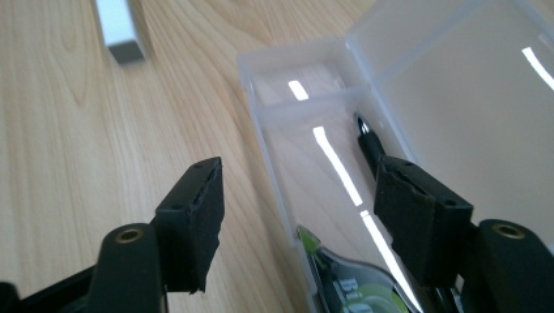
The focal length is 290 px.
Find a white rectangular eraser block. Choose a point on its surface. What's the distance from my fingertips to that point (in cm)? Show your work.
Where the fingertips would meet: at (299, 172), depth ≈ 11.2 cm
White rectangular eraser block: at (122, 41), depth ≈ 17.5 cm
Ahead = object depth − fingertip depth = 17.5 − 11.2 = 6.3 cm
Right of the fingertips ≈ -10.4 cm
Down from the fingertips ≈ -7.8 cm
Straight-line distance = √(ahead² + right² + down²) = √(6.3² + (-10.4)² + (-7.8)²) = 14.4 cm
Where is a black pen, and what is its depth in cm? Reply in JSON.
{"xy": [367, 140], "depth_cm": 16.0}
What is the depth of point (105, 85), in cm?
18.4
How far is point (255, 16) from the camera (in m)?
0.22
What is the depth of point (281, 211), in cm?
15.4
